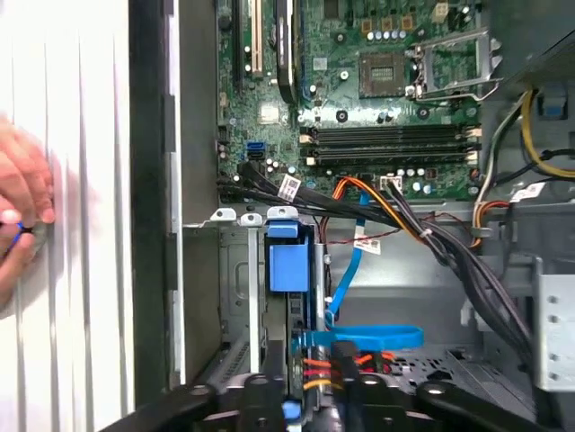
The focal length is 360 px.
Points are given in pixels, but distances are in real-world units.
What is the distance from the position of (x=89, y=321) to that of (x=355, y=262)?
29.5 cm

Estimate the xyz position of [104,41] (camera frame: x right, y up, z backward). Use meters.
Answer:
(-0.195, 0.192, -0.381)

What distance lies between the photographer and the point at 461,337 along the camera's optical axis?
0.342m

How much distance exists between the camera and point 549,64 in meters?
0.260

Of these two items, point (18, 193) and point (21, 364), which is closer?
point (18, 193)

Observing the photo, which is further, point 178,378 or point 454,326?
point 454,326

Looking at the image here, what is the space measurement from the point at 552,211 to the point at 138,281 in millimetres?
251

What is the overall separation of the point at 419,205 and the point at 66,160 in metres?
0.371

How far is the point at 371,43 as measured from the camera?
333mm

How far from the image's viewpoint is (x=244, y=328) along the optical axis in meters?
0.357

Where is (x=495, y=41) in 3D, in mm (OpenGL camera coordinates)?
(178, 151, -299)

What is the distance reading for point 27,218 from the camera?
35.4cm

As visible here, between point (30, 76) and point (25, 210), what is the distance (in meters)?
0.154

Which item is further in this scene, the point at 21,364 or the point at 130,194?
the point at 21,364

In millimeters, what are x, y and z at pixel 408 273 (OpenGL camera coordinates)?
(120, -52, -348)

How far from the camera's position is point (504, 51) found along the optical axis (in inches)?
11.44

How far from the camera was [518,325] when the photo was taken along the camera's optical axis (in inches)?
8.75

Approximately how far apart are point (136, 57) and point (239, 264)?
0.216 meters

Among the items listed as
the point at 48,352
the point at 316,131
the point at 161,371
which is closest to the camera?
the point at 161,371

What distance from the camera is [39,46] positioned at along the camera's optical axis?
0.387 metres

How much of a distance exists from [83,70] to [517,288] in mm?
490

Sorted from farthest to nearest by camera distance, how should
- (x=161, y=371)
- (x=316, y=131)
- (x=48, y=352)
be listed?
(x=48, y=352)
(x=316, y=131)
(x=161, y=371)

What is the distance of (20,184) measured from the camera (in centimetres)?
34.0
